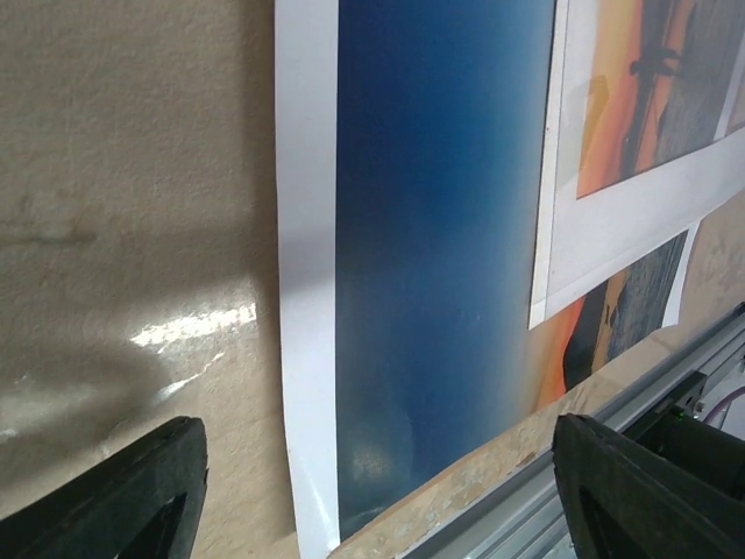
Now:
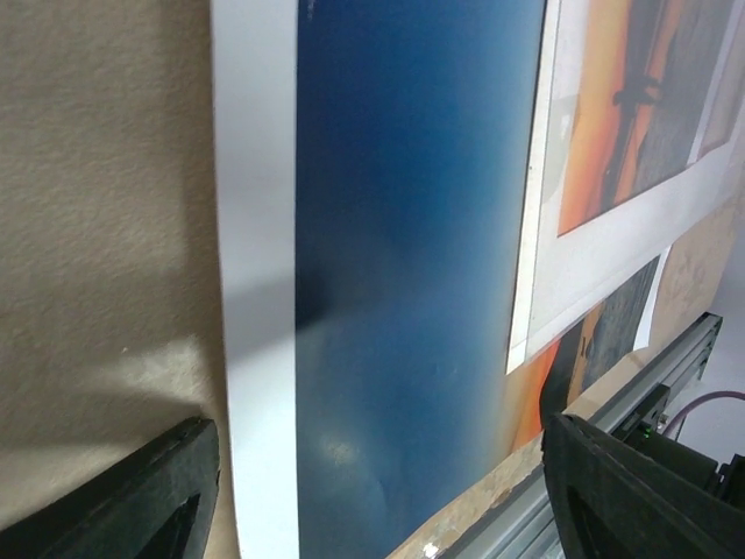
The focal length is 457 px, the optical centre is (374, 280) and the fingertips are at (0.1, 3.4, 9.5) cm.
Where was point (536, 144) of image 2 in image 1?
[551, 108]
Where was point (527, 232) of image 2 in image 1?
[545, 191]
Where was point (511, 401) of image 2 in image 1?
[534, 358]
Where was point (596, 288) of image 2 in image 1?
[619, 255]
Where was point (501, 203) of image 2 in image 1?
[519, 160]
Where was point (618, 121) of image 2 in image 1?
[636, 91]
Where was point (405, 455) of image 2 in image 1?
[432, 394]
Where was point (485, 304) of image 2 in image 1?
[506, 257]
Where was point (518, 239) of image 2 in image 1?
[537, 197]
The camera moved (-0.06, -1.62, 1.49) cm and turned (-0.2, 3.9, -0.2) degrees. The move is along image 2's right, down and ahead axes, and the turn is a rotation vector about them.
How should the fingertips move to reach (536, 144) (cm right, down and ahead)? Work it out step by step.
In image 1: (551, 108)
Lens distortion: small
Without the rotation = (551, 108) rotated by (0.2, -3.9, 0.2) degrees = (517, 111)
Parallax in y = 111 - 144 = -33 px
Pixels from centre = 111 - 280 = -169 px
Depth = (focal length * move down - pixels from centre * move ahead) / parallax = (457 * (-1.62) - (-169) * 1.49) / (-33) = (-740.34 - (-251.81)) / (-33) = -488.53 / (-33) = 14.8 cm
Right of the camera = (x - centre x) * depth / focal length = (536 - 374) * 14.8 / 457 = 5.2 cm
Down from the camera = (y - centre y) * depth / focal length = (144 - 280) * 14.8 / 457 = -4.4 cm
Offset = (right, down, depth) - fingertips = (5.2, -4.4, 14.8) - (0.1, 3.4, 9.5) = (5.1, -7.8, 5.3) cm
If I closed now, would that point be between the fingertips? no
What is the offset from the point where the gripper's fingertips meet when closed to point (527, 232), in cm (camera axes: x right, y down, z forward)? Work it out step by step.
In image 1: (545, 191)
Lens distortion: small
Without the rotation = (545, 191) rotated by (0.2, -3.9, 0.2) degrees = (511, 192)
Parallax in y = 192 - 232 = -40 px
Pixels from centre = 192 - 280 = -88 px
Depth = (focal length * move down - pixels from centre * move ahead) / parallax = (457 * (-1.62) - (-88) * 1.49) / (-40) = (-740.34 - (-131.12)) / (-40) = -609.22 / (-40) = 15.2 cm
Right of the camera = (x - centre x) * depth / focal length = (527 - 374) * 15.2 / 457 = 5.1 cm
Down from the camera = (y - centre y) * depth / focal length = (232 - 280) * 15.2 / 457 = -1.6 cm
Offset = (right, down, depth) - fingertips = (5.1, -1.6, 15.2) - (0.1, 3.4, 9.5) = (5.0, -5.0, 5.7) cm
If I closed now, would that point be between the fingertips? no
